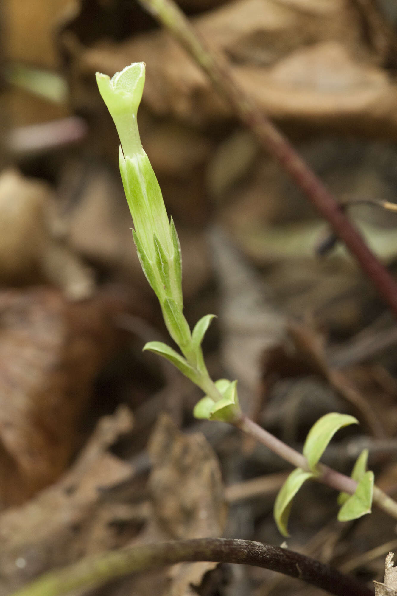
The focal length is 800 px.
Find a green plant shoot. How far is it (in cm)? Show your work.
Position in the image: (171, 298)
Edges: (96, 72), (339, 516)
Span in the image = sqrt((339 - 96)^2 + (516 - 72)^2) = 506 px
Actual span: about 5.3 cm
Distance from the camera = focal length * actual span / span in the image = 800 * 5.3 / 506 = 8.4 cm
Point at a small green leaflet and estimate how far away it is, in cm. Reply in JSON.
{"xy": [288, 497], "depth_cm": 8.9}
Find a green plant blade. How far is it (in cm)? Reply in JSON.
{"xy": [177, 262], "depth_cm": 8.4}
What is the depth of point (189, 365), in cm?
8.5
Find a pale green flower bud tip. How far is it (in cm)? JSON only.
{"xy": [124, 102], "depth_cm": 7.7}
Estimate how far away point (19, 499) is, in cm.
13.2
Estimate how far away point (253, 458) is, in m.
0.13
